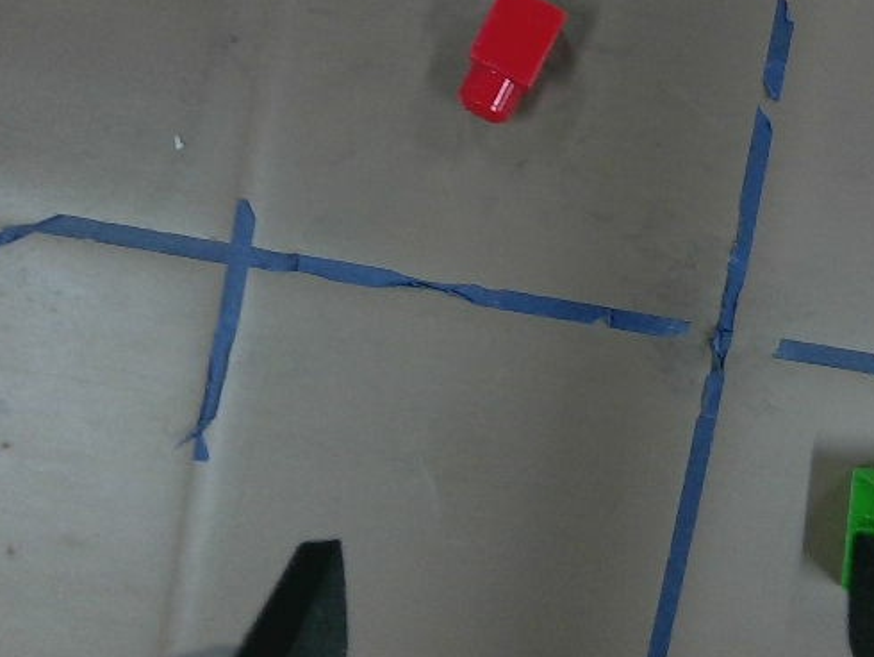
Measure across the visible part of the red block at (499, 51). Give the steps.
True size ≈ 3.1 cm
Opposite edges: (475, 39), (539, 71)
Apparent size = √((539 − 475)² + (71 − 39)²) = 72 px
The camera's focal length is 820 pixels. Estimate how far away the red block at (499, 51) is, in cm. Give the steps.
Distance = focal length × true size / apparent size = 820 × 3.1 / 72 = 35.3 cm
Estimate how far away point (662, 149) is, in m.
0.40
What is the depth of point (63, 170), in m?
0.39
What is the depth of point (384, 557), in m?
0.41
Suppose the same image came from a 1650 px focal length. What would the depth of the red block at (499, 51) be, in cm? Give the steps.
Distance = focal length × true size / apparent size = 1650 × 3.1 / 72 = 71.0 cm
